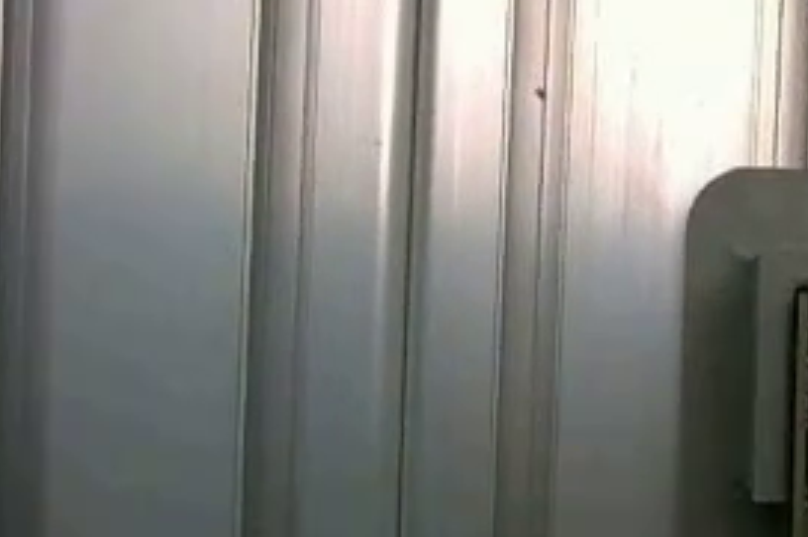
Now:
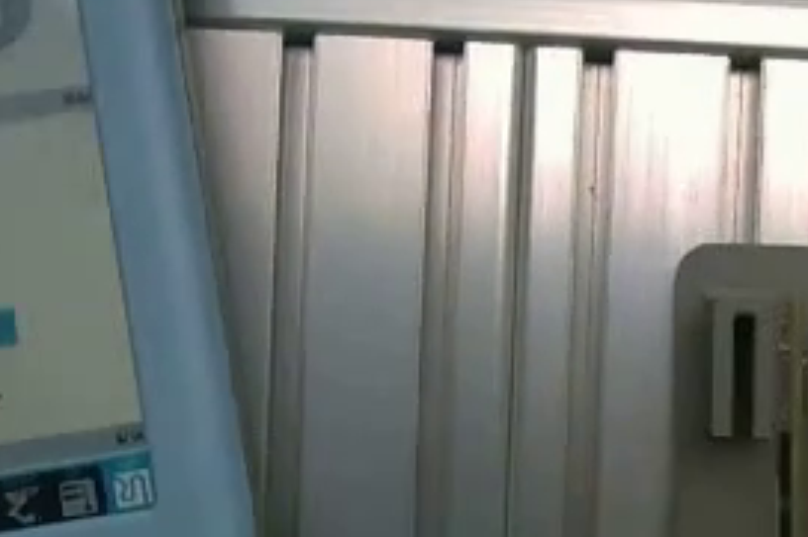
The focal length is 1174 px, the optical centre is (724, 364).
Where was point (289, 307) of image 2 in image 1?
[21, 279]
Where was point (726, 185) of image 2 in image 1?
[762, 76]
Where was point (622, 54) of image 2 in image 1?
out of view
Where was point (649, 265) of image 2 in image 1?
[635, 209]
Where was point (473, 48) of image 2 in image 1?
out of view
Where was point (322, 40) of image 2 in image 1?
out of view
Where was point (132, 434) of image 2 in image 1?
out of view
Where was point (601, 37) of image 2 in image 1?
out of view
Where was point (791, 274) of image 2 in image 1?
out of view
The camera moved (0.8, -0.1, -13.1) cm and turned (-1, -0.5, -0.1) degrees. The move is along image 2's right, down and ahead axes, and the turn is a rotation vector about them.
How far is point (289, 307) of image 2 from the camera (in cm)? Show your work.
Match in image 1: (21, 279)
Lens distortion: too large to triangulate
Depth by eye ≈ 31.5 cm
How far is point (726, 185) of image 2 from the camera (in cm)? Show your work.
Match in image 1: (762, 76)
Lens distortion: small
With the camera's turn undone = (762, 76) rotated by (1, 0.5, 0.1) degrees = (773, 54)
Parallax in y = 54 - 185 = -131 px
Pixels from centre = 54 - 364 = -310 px
Depth = (focal length · move down - pixels from centre · move ahead) / parallax = (1174 · (-0.1) - (-310) · (-13.1)) / (-131) = (-117.4 - 4061) / (-131) = -4178.4 / (-131) = 31.9 cm
